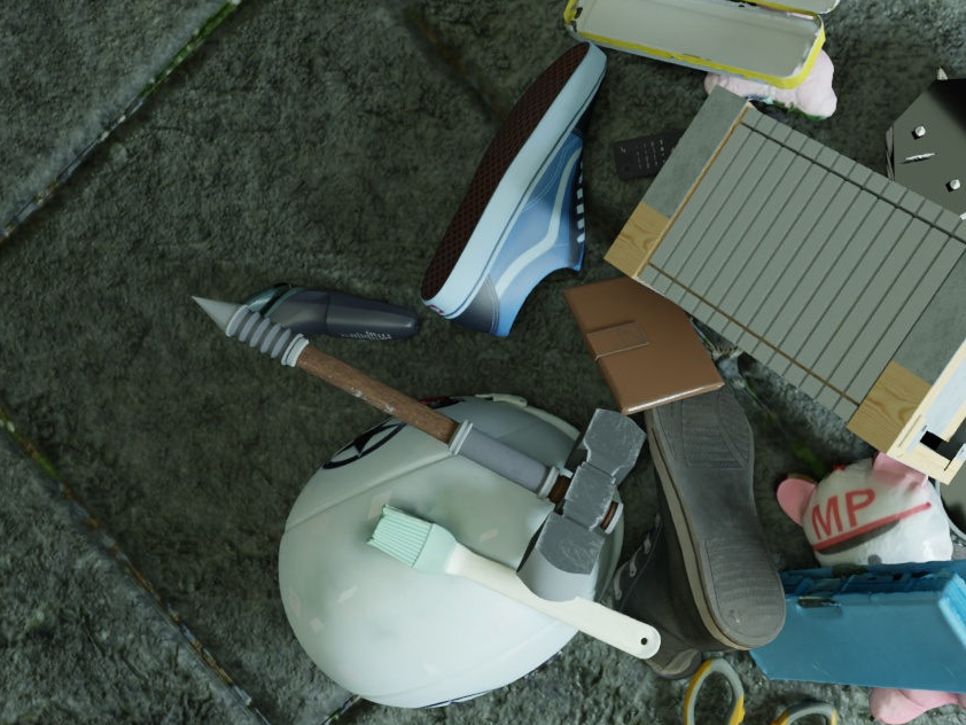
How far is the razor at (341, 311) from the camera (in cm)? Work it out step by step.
Edges: (242, 303), (418, 328)
Real span across the view ≈ 14.5 cm
Span in the image = √((418 − 242)² + (328 − 303)²) = 178 px
Focal length ≈ 1050 px
Distance = focal length × real span ÷ span in the image = 1050 × 14.5 ÷ 178 = 85.5 cm
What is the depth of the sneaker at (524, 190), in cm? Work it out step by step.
Edges: (604, 52), (466, 328)
Real span across the view ≈ 24.5 cm
Span in the image = √((604 − 466)² + (328 − 52)²) = 309 px
Distance = focal length × real span ÷ span in the image = 1050 × 24.5 ÷ 309 = 83.3 cm
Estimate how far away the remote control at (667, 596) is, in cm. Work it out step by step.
Edges: (647, 531), (690, 676)
Real span across the view ≈ 12.3 cm
Span in the image = √((690 − 647)² + (676 − 531)²) = 151 px
Distance = focal length × real span ÷ span in the image = 1050 × 12.3 ÷ 151 = 85.5 cm
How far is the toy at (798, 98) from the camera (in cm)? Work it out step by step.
Edges: (704, 88), (823, 41)
Real span across the view ≈ 9.9 cm
Span in the image = √((823 − 704)² + (88 − 41)²) = 128 px
Distance = focal length × real span ÷ span in the image = 1050 × 9.9 ÷ 128 = 81.2 cm
